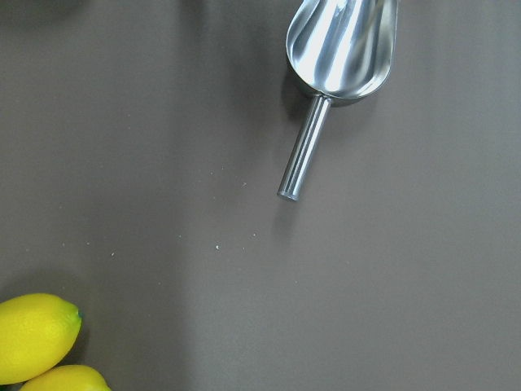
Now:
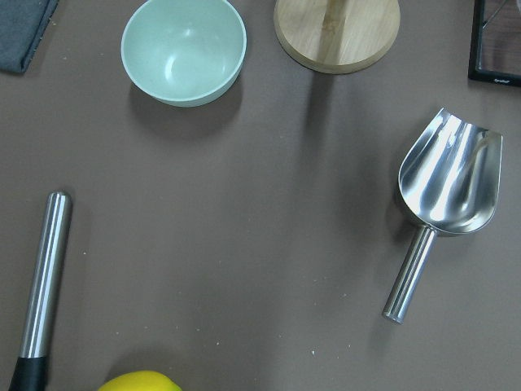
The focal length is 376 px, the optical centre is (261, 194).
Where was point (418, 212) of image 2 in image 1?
[312, 82]
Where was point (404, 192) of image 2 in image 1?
[294, 61]
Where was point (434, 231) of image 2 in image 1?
[327, 100]
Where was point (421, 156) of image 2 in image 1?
[310, 20]
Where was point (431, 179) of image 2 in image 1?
[324, 46]
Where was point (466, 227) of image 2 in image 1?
[363, 92]
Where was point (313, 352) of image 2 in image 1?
[217, 247]
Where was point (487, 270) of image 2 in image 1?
[388, 139]
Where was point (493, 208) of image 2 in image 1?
[389, 67]
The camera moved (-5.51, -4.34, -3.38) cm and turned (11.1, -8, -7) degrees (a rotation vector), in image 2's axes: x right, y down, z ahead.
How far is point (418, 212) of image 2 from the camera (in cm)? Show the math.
Same point in image 1: (312, 82)
Lens distortion: small
With the camera's turn undone = (312, 82) rotated by (-11.1, 8, 7) degrees = (373, 166)
Parallax in y = 166 - 212 = -46 px
Pixels from centre = 166 - 194 = -28 px
Depth = (focal length × move down - pixels from centre × move ahead) / parallax = (376 × (-4.34) - (-28) × (-3.38)) / (-46) = (-1631.84 - 94.64) / (-46) = -1726.48 / (-46) = 37.5 cm
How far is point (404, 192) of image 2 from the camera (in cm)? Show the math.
Same point in image 1: (294, 61)
Lens distortion: small
With the camera's turn undone = (294, 61) rotated by (-11.1, 8, 7) degrees = (357, 144)
Parallax in y = 144 - 192 = -48 px
Pixels from centre = 144 - 194 = -50 px
Depth = (focal length × move down - pixels from centre × move ahead) / parallax = (376 × (-4.34) - (-50) × (-3.38)) / (-48) = (-1631.84 - 169) / (-48) = -1800.84 / (-48) = 37.5 cm
